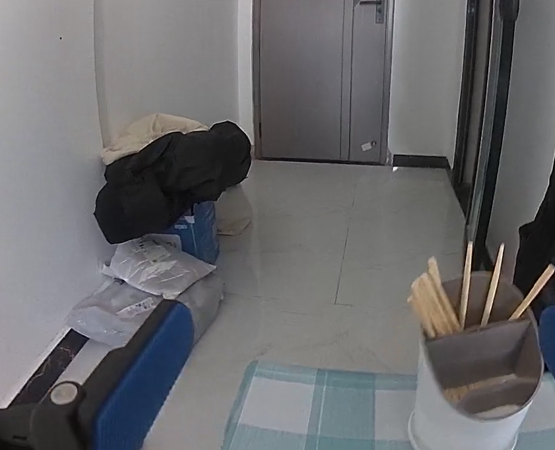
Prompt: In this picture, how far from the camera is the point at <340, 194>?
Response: 208.3 centimetres.

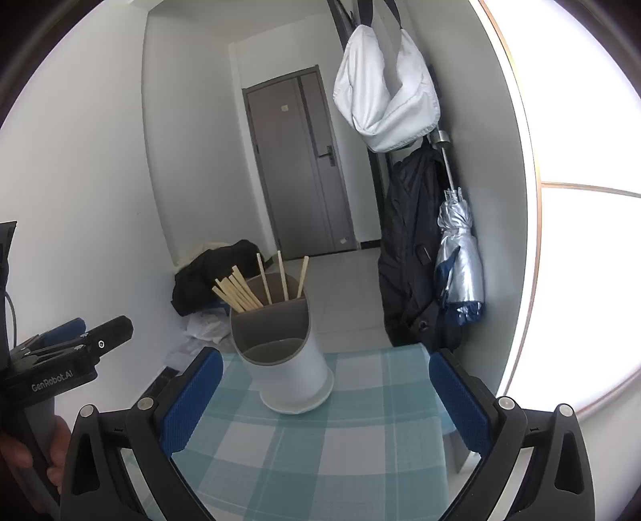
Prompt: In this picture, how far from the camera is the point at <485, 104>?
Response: 21.0 centimetres.

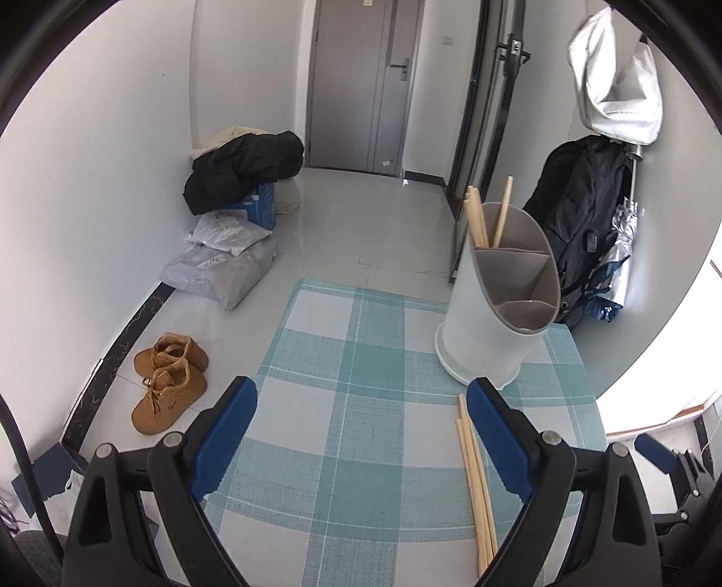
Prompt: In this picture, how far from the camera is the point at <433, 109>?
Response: 177.1 centimetres.

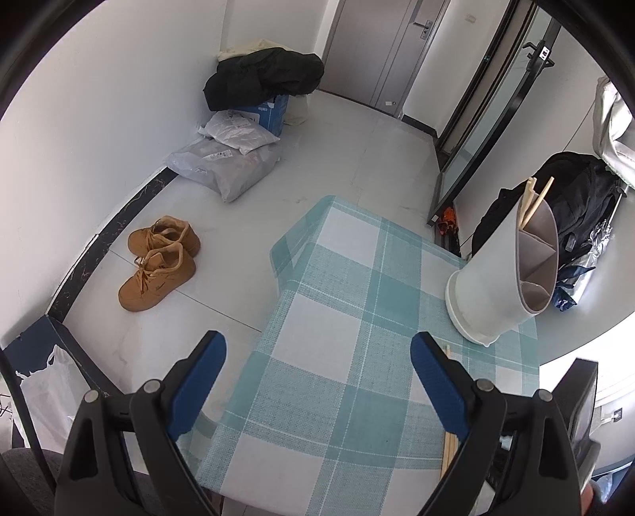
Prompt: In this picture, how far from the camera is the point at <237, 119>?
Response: 86.3 centimetres.

